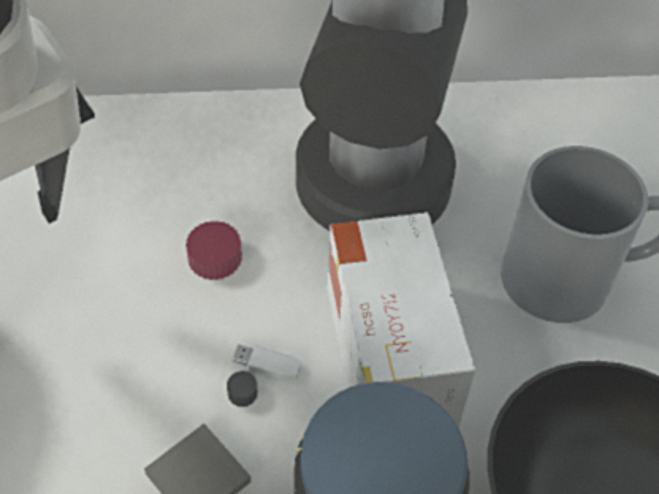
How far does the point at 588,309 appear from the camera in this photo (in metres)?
0.682

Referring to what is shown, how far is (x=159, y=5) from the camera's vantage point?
865mm

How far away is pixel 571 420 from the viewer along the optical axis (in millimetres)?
631

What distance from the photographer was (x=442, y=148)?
737 mm

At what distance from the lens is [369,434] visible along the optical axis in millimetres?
475

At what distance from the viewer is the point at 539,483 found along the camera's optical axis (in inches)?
24.22

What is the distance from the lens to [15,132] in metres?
0.478

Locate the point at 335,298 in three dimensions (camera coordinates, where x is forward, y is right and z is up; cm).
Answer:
(66.2, 0.3, -3.4)

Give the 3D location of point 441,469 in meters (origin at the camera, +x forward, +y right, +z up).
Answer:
(0.466, 0.052, -0.103)

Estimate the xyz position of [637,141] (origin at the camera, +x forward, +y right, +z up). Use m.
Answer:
(0.794, 0.245, 0.084)

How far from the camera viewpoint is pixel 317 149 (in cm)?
73.2

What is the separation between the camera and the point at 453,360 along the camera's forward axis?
1.908 feet
